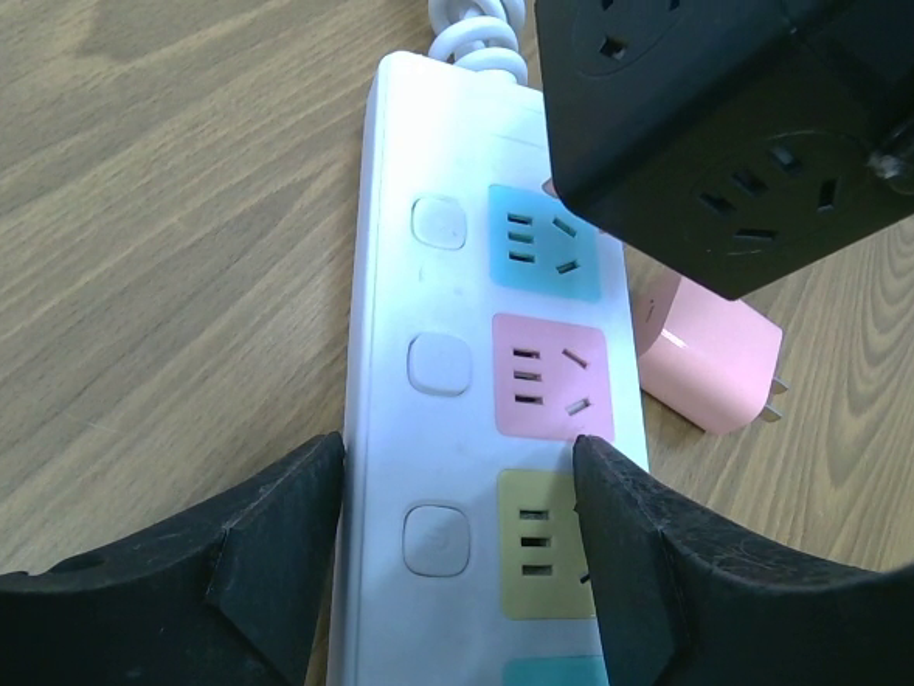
Input: Relative to the long white power strip, does the black cube adapter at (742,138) belong to the foreground or the background of the shot?
Output: the foreground
Input: If a tool must reach the pink plug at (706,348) from the side not facing the long white power strip, is that left or right, from the camera's view?
Output: right
Input: If the arm jogs its gripper a bit to the right in the camera image, does that move it toward or away from the black cube adapter?
Output: toward
Input: Suppose the long white power strip stays put and the pink plug gets nudged away from it. Seen from the camera, does the pink plug slide left or right?
Output: right
Input: To keep clear of the black cube adapter, which way should the gripper head, left or right, from the camera's view?
Output: left
